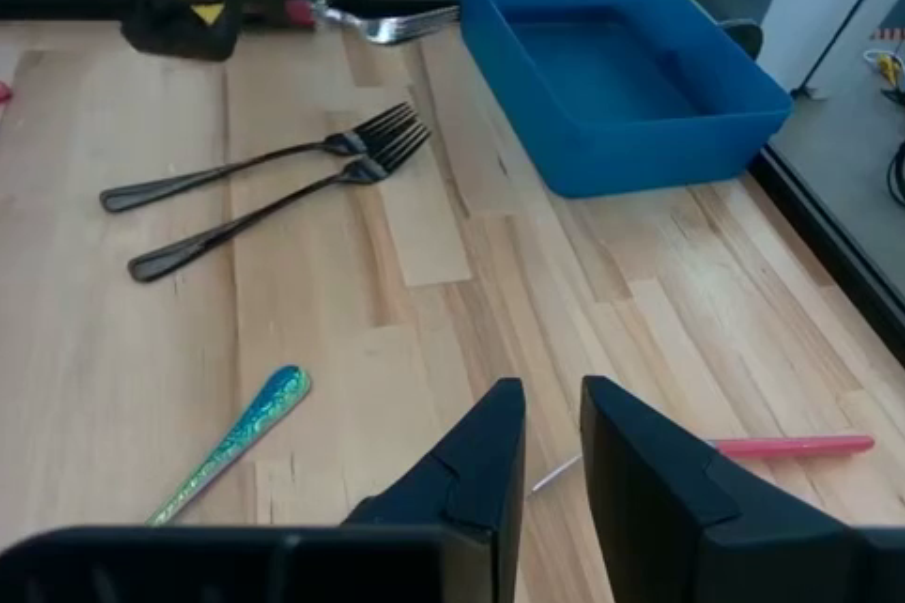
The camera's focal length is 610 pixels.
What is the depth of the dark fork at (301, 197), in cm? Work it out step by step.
Actual span ~ 21.3 cm
Endpoints: (135, 279), (427, 137)
Apparent span = sqrt((427 - 135)**2 + (279 - 137)**2) = 325 px
Depth = focal length * actual span / apparent span = 610 * 21.3 / 325 = 40.0 cm
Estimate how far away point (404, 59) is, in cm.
51.0
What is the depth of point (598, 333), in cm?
35.7
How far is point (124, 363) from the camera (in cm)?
29.7
